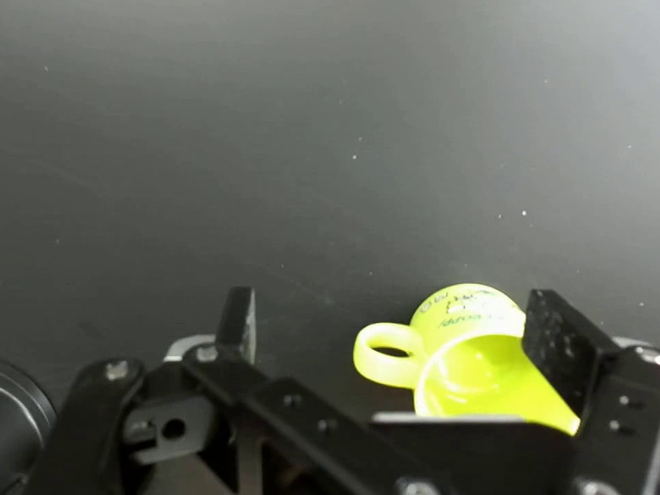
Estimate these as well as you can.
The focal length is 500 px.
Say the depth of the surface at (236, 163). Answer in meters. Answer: 0.36 meters
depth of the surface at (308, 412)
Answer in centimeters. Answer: 9 centimeters
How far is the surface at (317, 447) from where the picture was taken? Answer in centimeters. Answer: 8 centimeters
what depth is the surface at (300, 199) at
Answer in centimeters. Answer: 36 centimeters
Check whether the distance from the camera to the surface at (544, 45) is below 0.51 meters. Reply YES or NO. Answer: YES
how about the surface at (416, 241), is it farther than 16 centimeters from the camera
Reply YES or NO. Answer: YES
